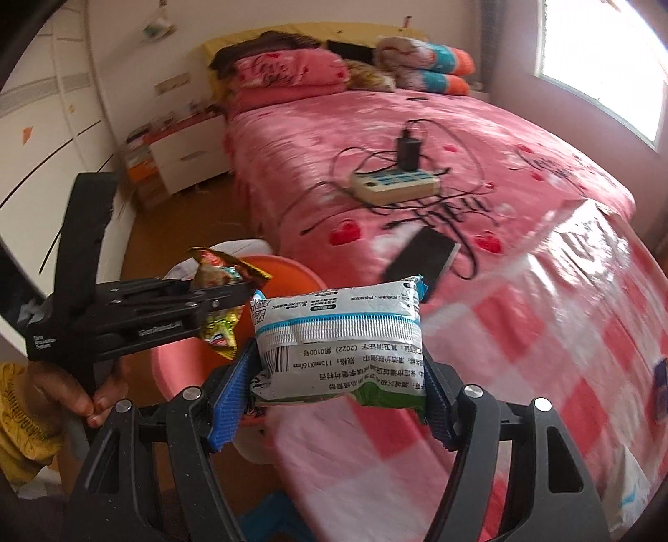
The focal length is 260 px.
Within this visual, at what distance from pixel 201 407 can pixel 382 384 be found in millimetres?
63

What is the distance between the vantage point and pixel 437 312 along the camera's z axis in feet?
0.613

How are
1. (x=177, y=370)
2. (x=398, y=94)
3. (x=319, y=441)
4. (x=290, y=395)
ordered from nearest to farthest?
(x=290, y=395) < (x=319, y=441) < (x=177, y=370) < (x=398, y=94)

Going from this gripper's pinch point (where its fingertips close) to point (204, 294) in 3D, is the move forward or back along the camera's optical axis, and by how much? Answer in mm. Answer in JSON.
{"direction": "forward", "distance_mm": 31}

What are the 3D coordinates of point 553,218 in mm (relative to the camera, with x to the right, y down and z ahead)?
(342, -91, 289)

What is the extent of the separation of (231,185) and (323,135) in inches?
36.88

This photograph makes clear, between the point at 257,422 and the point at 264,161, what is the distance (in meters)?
0.667

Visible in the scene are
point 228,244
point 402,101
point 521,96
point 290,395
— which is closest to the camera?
point 290,395

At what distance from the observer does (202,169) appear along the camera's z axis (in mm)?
1386

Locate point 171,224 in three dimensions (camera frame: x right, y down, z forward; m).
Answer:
(-0.943, -0.299, 1.241)

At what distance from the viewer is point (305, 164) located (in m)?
0.559

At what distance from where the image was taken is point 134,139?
3.647 feet

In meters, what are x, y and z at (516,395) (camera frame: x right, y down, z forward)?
(0.123, 0.081, 0.129)

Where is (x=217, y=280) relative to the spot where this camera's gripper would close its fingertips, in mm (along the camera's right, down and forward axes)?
(-93, -33, 56)

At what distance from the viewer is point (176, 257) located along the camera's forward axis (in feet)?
3.472

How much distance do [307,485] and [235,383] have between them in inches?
3.51

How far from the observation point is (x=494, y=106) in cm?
130.4

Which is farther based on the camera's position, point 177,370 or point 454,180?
point 454,180

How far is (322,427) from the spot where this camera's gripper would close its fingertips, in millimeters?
55

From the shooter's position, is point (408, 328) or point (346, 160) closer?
point (408, 328)

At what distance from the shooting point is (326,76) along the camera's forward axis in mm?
1134

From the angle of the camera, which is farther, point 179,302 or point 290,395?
point 179,302

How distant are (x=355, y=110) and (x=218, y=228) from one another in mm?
843

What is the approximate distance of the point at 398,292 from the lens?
4.18 inches

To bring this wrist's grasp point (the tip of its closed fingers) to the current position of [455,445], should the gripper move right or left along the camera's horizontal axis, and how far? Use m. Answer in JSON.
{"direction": "right", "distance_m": 0.035}

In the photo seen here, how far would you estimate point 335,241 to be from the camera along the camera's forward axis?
0.372m

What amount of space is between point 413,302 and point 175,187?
1.763m
